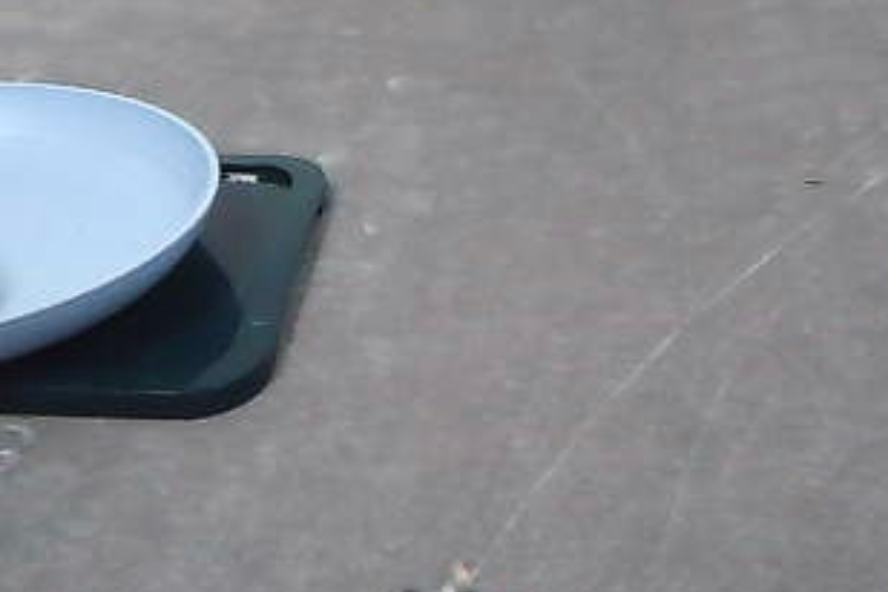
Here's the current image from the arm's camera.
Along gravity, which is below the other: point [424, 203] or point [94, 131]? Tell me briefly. Point [424, 203] is lower.
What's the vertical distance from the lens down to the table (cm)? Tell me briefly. The camera is at 21.4 centimetres.
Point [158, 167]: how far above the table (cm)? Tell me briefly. Its height is 2.1 centimetres.
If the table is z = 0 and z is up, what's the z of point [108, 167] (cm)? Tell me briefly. It's 1.5 centimetres up.
